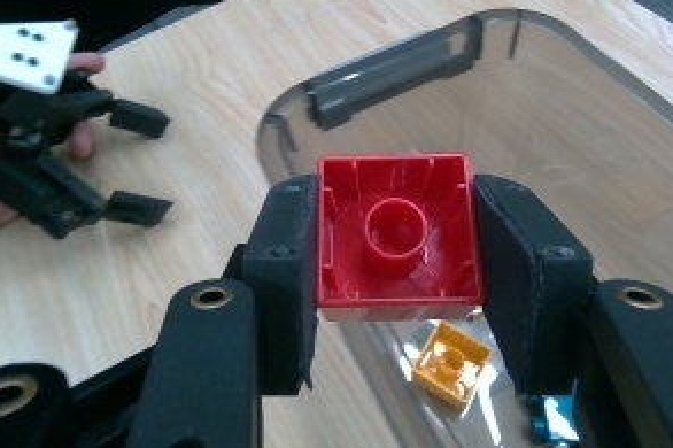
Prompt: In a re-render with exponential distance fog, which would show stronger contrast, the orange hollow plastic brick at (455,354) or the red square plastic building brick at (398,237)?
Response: the red square plastic building brick

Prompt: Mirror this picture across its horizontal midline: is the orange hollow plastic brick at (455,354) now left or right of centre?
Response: right

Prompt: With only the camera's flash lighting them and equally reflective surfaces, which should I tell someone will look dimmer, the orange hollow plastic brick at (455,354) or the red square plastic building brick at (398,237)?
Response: the orange hollow plastic brick

